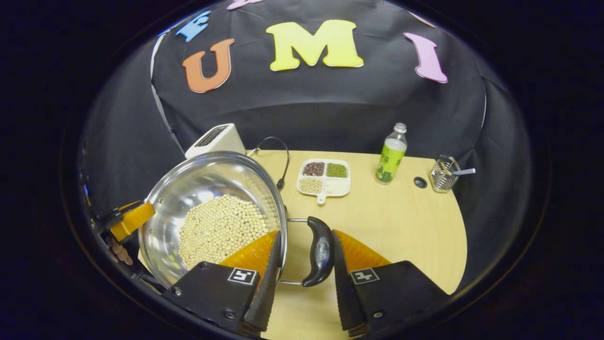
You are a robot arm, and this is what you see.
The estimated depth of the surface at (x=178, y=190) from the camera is 19.9 cm.
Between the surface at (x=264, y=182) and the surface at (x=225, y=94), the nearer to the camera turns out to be the surface at (x=264, y=182).
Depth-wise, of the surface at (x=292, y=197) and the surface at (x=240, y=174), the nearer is the surface at (x=240, y=174).
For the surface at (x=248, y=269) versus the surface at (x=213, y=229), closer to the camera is the surface at (x=248, y=269).
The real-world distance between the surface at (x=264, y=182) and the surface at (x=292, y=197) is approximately 26.4 cm.
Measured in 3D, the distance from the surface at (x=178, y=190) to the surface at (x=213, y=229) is 10.8 cm.
